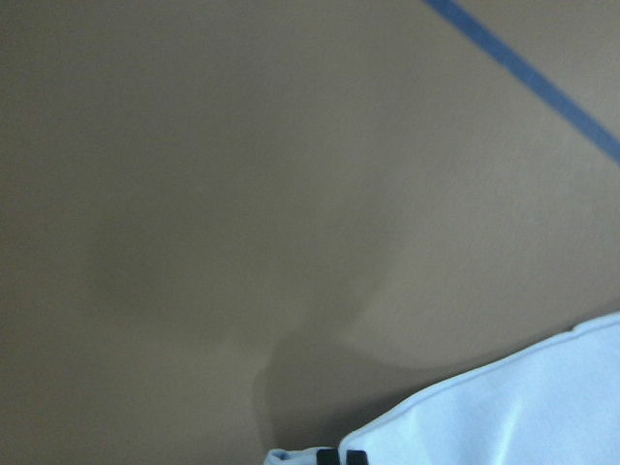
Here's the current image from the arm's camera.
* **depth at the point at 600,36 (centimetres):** 23.9
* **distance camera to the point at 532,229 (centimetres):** 21.6
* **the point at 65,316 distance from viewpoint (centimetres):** 17.5
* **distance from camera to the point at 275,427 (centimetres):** 18.3
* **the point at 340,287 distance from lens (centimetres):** 19.5
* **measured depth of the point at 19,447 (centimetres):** 16.8
